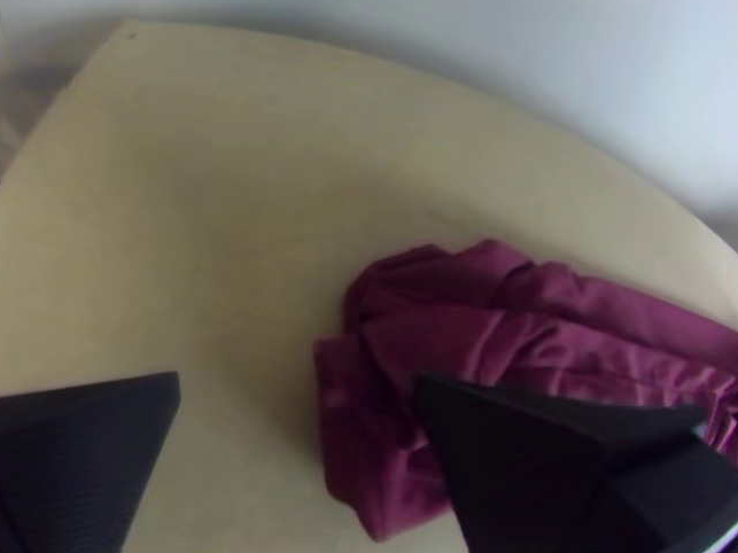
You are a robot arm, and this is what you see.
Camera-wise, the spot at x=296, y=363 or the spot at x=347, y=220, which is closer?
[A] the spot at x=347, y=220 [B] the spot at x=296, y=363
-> [B]
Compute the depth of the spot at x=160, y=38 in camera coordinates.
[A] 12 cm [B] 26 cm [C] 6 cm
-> [B]
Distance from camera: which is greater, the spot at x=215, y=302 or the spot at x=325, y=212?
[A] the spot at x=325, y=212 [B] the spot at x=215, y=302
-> [A]
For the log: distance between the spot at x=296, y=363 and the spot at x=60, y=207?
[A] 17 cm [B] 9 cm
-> [A]
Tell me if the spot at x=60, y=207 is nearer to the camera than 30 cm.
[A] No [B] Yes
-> [B]
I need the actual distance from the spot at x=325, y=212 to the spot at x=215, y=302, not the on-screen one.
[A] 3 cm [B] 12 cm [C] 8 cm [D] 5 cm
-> [C]
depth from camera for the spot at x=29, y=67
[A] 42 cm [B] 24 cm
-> [A]
